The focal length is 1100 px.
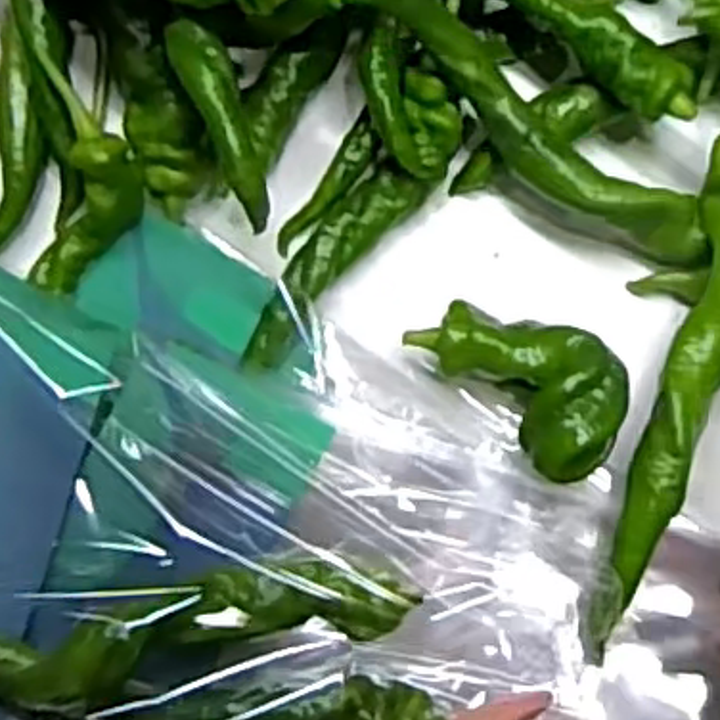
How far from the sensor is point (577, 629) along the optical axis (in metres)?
0.54

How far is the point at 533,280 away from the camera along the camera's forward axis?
58.0 cm

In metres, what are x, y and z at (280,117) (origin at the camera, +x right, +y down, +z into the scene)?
(-0.038, -0.124, 0.587)

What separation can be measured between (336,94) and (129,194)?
0.396 feet

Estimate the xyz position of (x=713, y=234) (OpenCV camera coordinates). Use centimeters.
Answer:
(17.4, -6.2, 52.7)

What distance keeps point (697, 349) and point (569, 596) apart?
5.56 inches

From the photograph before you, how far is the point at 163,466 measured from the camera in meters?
0.53

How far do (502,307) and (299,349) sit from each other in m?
0.11

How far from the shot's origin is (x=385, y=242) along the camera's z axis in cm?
58.6

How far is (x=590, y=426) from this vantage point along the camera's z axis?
0.51m

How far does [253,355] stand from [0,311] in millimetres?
116

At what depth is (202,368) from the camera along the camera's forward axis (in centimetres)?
54.0

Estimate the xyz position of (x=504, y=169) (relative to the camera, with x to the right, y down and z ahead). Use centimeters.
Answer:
(7.5, -9.7, 56.6)

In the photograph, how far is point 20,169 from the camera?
0.60m

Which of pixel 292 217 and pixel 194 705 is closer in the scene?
pixel 194 705

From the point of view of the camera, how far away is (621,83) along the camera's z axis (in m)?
0.54

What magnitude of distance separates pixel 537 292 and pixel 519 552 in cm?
13.7

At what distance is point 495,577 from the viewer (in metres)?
0.55

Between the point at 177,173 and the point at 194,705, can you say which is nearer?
the point at 194,705

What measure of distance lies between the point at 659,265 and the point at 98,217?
11.35 inches
